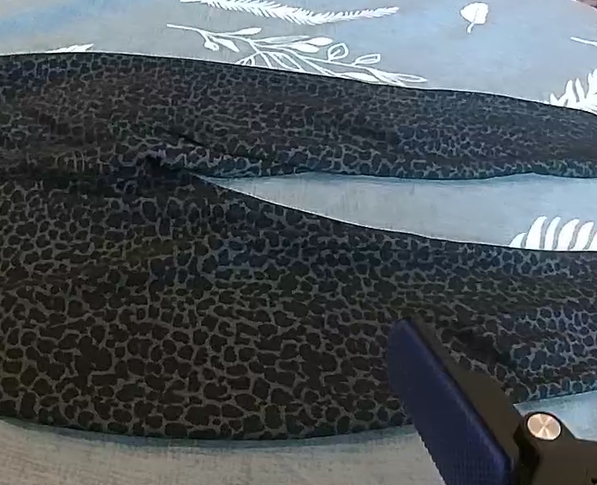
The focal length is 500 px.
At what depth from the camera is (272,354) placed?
302 mm

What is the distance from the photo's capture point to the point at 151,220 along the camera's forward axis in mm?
352

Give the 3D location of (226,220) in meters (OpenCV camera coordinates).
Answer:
(-0.054, -0.017, 0.370)

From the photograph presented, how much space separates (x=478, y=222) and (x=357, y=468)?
0.836 ft

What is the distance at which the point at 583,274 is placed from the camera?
401mm

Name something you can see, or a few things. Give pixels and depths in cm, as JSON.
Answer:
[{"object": "teal leaf-print bedspread", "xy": [112, 2], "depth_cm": 56.1}]

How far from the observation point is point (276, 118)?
0.47 metres

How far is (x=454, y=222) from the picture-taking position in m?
0.43

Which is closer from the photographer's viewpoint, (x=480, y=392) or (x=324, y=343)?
(x=480, y=392)

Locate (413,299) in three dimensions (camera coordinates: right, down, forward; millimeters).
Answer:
(84, 42, 354)

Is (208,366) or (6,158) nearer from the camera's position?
(208,366)

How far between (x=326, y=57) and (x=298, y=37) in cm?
5.1

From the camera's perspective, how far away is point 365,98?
0.52m

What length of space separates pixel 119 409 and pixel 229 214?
170 millimetres

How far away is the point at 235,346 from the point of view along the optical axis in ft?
0.99

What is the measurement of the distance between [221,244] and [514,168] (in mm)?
320

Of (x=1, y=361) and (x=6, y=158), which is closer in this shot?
(x=1, y=361)

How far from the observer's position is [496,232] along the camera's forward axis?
429mm
